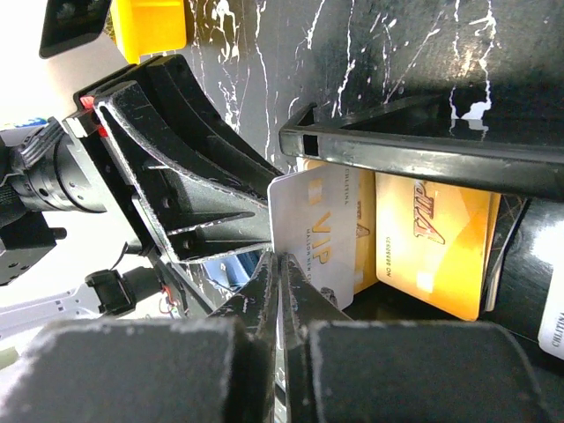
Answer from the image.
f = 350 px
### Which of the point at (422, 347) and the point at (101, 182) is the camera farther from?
The point at (101, 182)

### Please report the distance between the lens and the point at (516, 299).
15.4 centimetres

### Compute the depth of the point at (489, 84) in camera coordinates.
13.6 centimetres

